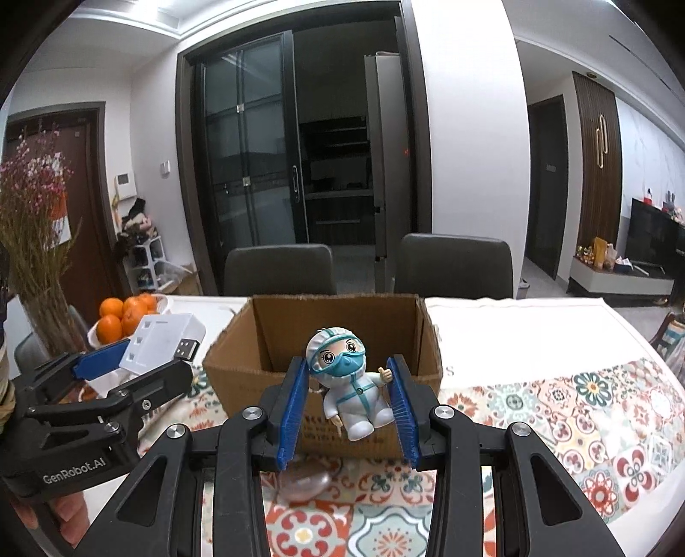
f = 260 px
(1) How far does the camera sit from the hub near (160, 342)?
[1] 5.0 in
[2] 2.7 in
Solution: 1
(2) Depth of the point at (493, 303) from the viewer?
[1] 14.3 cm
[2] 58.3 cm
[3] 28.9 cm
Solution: 2
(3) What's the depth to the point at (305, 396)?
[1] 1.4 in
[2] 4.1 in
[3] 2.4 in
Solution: 2
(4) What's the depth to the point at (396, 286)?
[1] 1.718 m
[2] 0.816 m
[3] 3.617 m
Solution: 2
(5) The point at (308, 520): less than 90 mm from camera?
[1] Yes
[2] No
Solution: 2
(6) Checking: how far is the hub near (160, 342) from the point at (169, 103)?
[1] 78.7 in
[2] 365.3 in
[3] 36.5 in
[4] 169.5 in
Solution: 1
